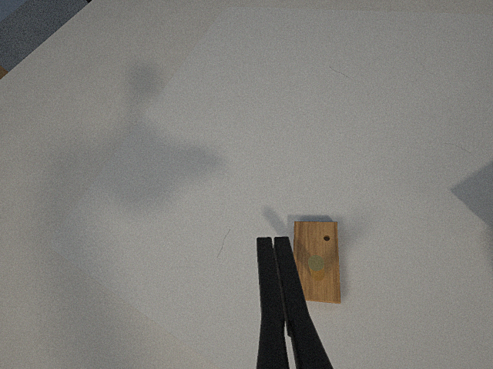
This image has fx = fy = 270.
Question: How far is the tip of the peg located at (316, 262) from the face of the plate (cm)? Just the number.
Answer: 4.1

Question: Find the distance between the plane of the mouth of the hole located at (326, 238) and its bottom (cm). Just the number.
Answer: 0.4

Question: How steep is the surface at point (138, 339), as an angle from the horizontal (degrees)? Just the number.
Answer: 0

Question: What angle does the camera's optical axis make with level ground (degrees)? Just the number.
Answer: 58

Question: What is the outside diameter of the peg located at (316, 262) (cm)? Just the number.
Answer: 1.0

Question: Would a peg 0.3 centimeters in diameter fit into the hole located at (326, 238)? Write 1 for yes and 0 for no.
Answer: 1

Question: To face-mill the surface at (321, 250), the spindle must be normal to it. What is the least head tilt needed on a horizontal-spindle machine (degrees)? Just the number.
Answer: 90

